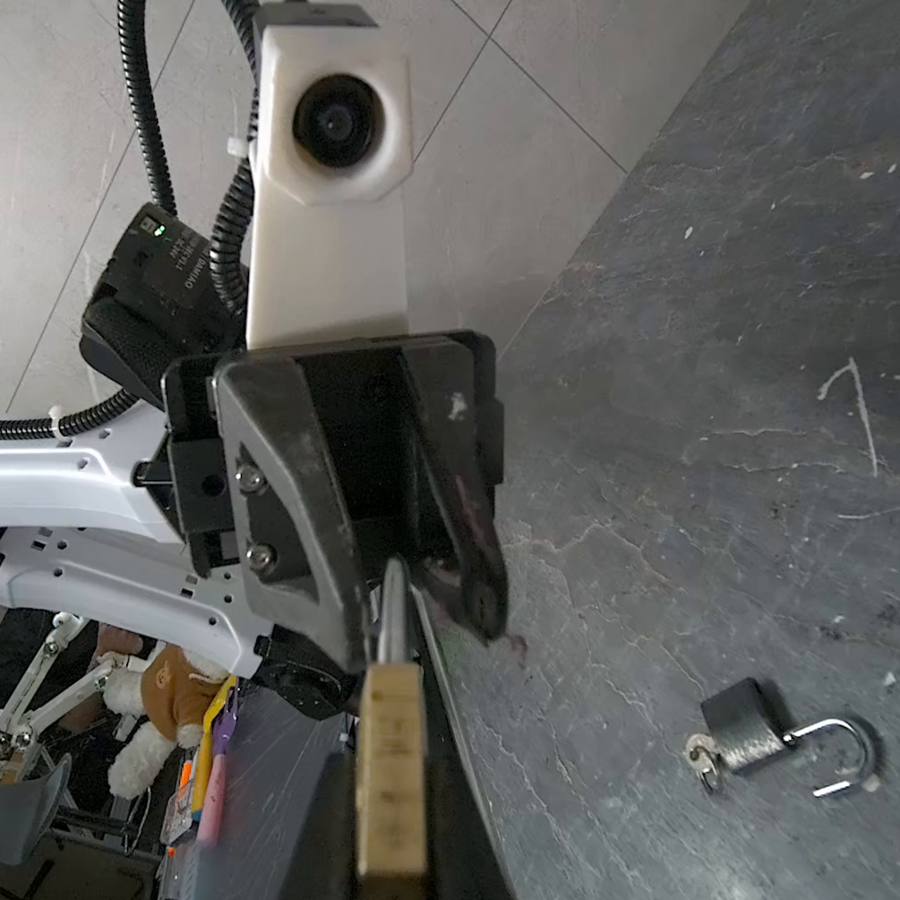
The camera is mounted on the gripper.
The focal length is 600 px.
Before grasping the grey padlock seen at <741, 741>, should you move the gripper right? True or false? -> true
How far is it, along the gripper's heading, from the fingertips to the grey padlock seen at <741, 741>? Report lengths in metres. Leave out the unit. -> 0.123
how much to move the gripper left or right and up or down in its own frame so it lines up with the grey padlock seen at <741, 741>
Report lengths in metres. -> right 0.164, down 0.152
